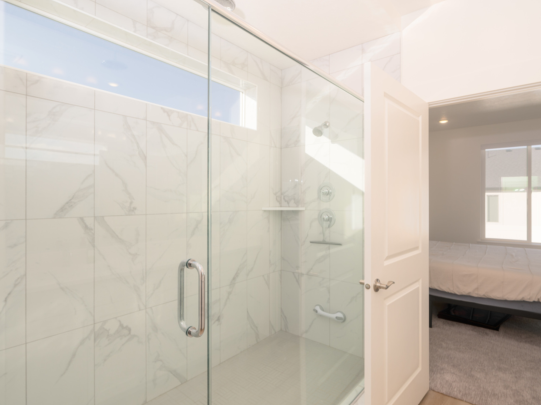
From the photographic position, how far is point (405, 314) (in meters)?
1.76

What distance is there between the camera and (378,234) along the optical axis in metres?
1.47

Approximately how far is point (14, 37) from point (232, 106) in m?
0.84

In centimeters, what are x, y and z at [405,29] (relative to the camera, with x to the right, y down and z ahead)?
(99, -127, 213)

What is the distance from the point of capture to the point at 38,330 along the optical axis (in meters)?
1.27

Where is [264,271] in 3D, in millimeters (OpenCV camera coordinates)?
(-23, 321, 1452)

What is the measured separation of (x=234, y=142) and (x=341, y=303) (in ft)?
4.00

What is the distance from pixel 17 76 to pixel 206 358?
131cm

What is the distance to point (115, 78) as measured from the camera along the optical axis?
4.67 feet

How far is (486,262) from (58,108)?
3890 millimetres

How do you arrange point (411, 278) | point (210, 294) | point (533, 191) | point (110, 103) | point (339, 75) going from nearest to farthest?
point (210, 294)
point (110, 103)
point (411, 278)
point (339, 75)
point (533, 191)

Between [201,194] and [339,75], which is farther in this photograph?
[339,75]

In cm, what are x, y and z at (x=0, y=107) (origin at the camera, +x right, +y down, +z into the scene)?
(-99, -35, 114)

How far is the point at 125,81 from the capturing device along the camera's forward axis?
1452 millimetres

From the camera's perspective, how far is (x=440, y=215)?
228 inches

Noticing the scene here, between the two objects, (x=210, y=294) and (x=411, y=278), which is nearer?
(x=210, y=294)

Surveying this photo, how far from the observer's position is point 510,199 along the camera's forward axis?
204 inches

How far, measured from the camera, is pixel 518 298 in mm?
2766

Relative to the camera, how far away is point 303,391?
1.63m

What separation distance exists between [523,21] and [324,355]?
7.53 ft

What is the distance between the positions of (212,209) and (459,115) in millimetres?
5013

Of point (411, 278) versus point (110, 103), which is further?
point (411, 278)

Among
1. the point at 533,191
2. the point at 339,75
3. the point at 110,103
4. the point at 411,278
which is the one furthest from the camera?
the point at 533,191
